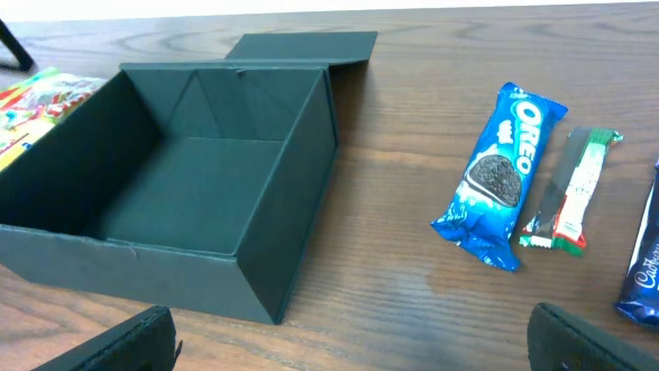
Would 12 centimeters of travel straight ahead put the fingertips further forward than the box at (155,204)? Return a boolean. False
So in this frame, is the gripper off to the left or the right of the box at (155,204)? Right
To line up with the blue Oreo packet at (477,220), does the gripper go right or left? Right
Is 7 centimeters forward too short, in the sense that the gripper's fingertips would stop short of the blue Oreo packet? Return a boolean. True
